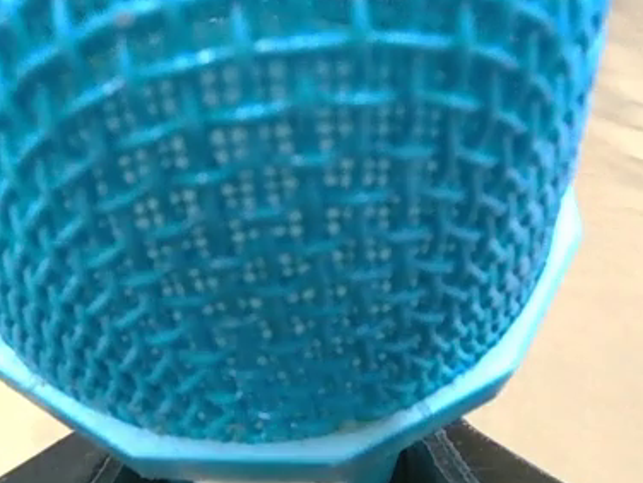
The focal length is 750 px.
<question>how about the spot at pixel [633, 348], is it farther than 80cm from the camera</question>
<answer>Nope</answer>
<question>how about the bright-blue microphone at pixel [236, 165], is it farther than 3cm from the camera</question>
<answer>Yep</answer>
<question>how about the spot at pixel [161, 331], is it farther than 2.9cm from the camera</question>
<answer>Yep</answer>
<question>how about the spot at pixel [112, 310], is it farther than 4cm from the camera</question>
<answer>Yep</answer>
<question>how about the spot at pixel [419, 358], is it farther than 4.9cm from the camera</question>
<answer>Yep</answer>
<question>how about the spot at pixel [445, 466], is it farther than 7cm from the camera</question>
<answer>Yep</answer>
